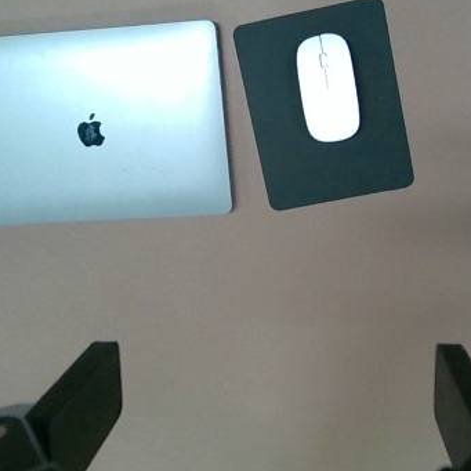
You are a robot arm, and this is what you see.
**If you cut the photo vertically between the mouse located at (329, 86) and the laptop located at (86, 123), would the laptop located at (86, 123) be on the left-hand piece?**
yes

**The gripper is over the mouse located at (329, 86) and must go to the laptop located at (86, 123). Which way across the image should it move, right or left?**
left

